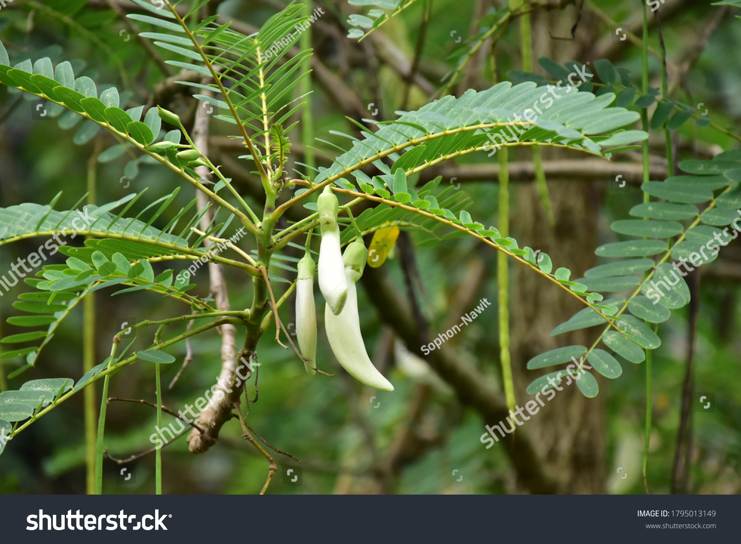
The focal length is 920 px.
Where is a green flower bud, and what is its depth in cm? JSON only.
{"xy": [306, 311], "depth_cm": 50.5}
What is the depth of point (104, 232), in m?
0.531
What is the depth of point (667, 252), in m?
0.626
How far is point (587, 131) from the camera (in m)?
0.479
